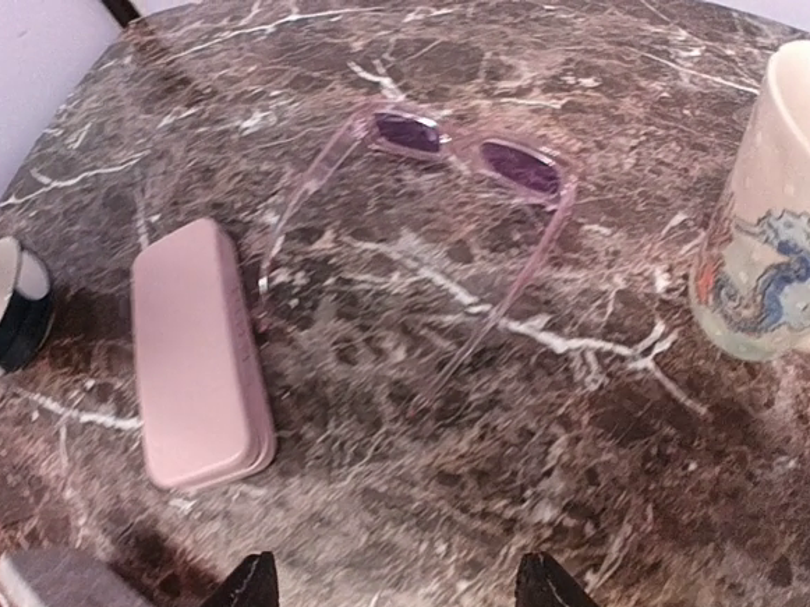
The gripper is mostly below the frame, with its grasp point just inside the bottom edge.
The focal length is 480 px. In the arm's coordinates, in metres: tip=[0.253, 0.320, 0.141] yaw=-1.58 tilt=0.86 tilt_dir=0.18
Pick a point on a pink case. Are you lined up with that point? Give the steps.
Pink case: pixel (208, 433)
Going straight down, the gripper lands at: (457, 549)
Offset right in the picture ≈ -0.122 m
Offset up in the picture ≈ 0.055 m
Picture right, in the arm's axes = (cos(yaw), sin(yaw)) = (cos(-1.58), sin(-1.58)) = (-0.009, -1.000)
Picture up, in the arm's axes = (-sin(yaw), cos(yaw)) = (1.000, -0.009)
Move = offset right × picture right + offset up × picture up = -0.122 × (-0.009, -1.000) + 0.055 × (1.000, -0.009) = (0.056, 0.122) m
Target = tip + move = (0.253, 0.320) + (0.056, 0.122) = (0.309, 0.442) m
Distance to move = √(0.056² + 0.122²) = 0.134 m
Lined up (within 0.02 m)? 0.134 ≥ 0.02, so no
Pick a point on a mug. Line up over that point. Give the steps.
Mug: pixel (7, 271)
Going straight down, the gripper lands at: (457, 549)
Offset right in the picture ≈ -0.324 m
Offset up in the picture ≈ 0.168 m
Picture right, in the arm's axes = (cos(yaw), sin(yaw)) = (cos(-1.58), sin(-1.58)) = (-0.009, -1.000)
Picture up, in the arm's axes = (-sin(yaw), cos(yaw)) = (1.000, -0.009)
Move = offset right × picture right + offset up × picture up = -0.324 × (-0.009, -1.000) + 0.168 × (1.000, -0.009) = (0.171, 0.322) m
Target = tip + move = (0.253, 0.320) + (0.171, 0.322) = (0.424, 0.642) m
Distance to move = √(0.171² + 0.322²) = 0.365 m
Lined up before the move (within 0.02 m)? 0.365 ≥ 0.02, so no
